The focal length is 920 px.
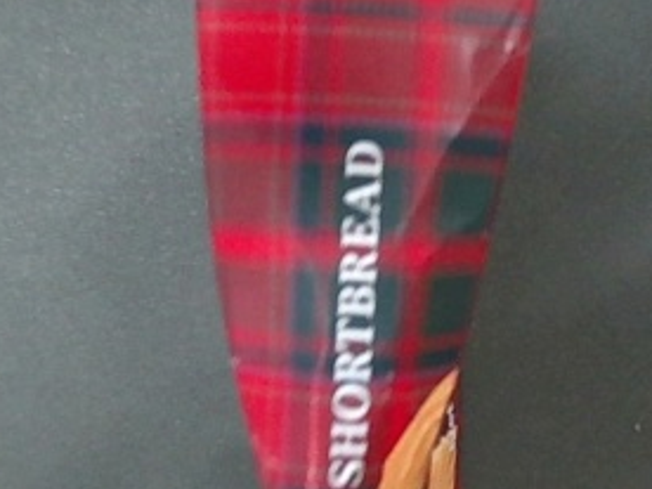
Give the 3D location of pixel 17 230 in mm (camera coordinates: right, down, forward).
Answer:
(-69, -3, 215)

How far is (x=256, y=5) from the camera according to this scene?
10.1 cm

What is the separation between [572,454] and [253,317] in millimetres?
140

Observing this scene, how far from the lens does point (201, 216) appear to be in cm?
21.4

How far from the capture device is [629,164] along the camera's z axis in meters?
0.209

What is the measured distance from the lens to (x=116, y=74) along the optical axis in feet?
0.689

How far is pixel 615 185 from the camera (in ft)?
0.689

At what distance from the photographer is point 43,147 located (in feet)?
0.697

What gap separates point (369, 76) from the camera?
9.9 cm

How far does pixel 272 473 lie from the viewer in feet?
0.350

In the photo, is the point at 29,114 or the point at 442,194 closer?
the point at 442,194

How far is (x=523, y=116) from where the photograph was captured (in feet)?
0.685

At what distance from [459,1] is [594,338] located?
5.34 inches

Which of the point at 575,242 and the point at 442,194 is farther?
the point at 575,242

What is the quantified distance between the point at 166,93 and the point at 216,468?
8.9 cm

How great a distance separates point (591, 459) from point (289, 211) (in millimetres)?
148

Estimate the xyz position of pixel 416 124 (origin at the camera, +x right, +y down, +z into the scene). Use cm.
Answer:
(1.0, -1.3, 9.9)

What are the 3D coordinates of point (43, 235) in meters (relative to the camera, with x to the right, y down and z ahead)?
(-0.064, -0.002, 0.215)

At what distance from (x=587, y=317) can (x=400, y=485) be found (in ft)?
0.398

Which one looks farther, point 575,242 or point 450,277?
point 575,242

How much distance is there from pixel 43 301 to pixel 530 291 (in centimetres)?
11.3
